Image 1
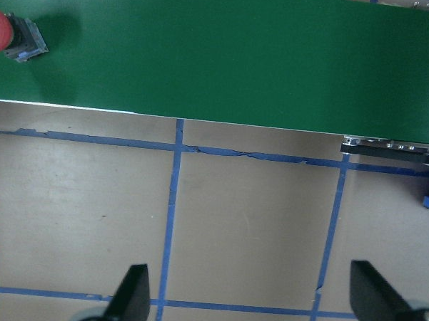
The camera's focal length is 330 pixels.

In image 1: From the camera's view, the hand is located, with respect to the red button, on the right.
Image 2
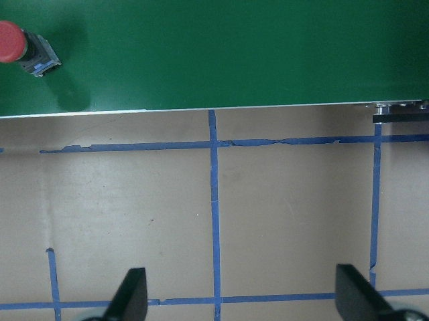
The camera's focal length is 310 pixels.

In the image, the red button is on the left.
